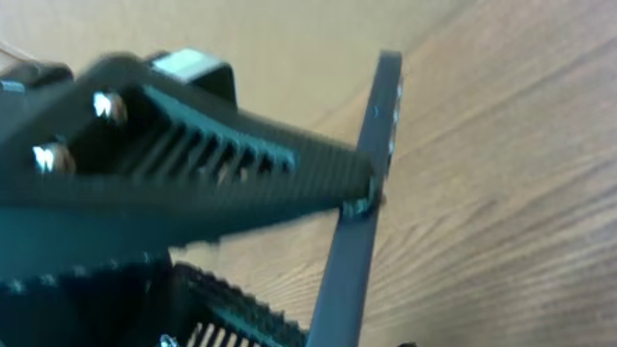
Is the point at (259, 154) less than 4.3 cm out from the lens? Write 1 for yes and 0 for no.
0
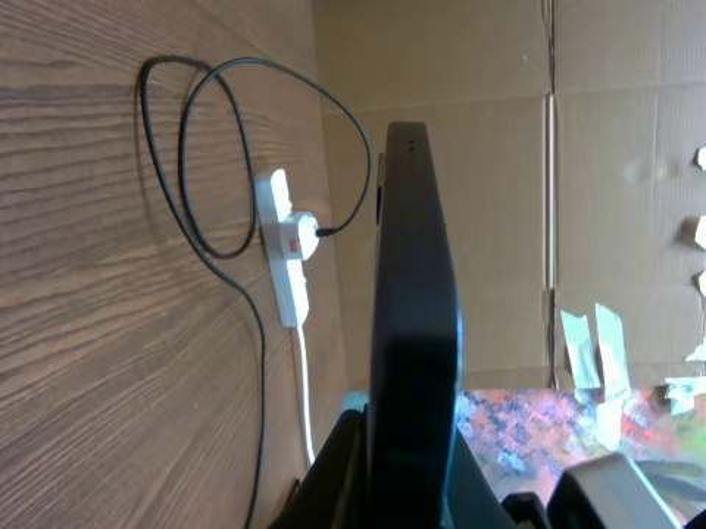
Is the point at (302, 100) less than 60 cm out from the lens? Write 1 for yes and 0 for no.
0
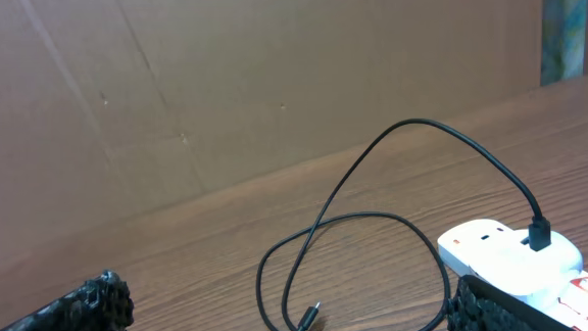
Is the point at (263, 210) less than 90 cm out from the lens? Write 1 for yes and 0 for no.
1
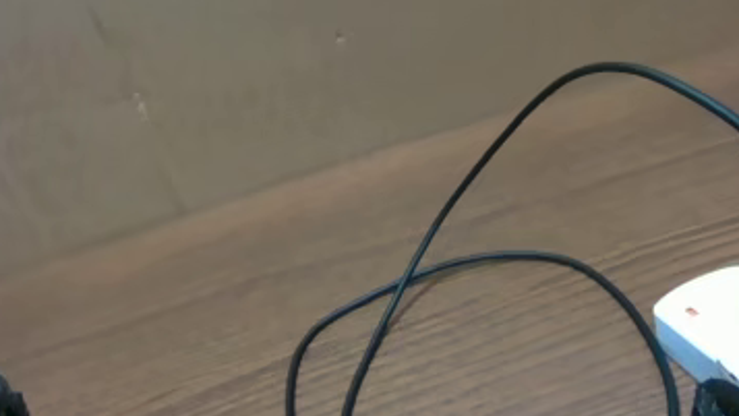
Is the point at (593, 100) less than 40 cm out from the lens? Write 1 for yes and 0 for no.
0
